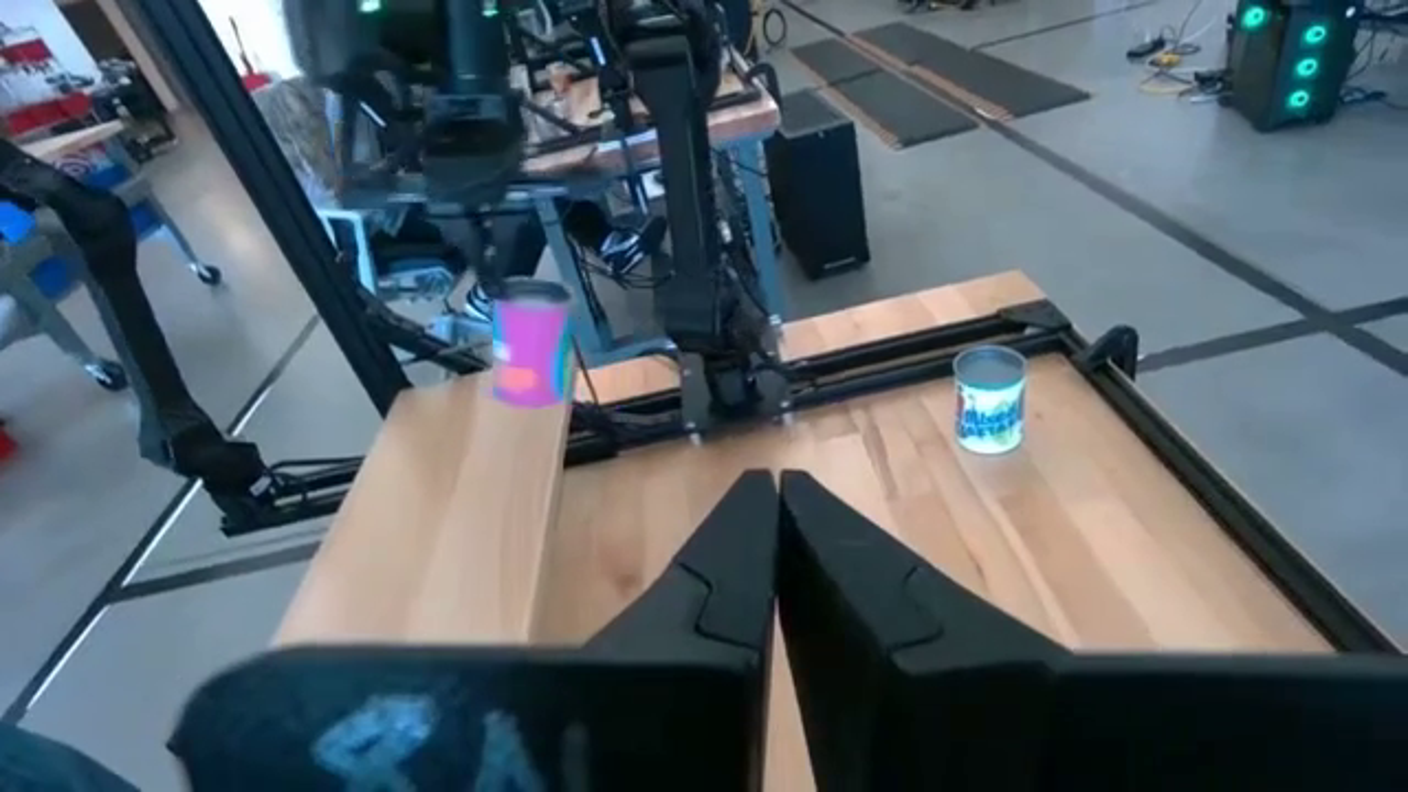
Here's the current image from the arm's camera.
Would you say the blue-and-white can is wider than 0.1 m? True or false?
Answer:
false
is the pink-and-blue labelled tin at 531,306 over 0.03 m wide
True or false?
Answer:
true
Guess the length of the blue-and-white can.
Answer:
0.104 m
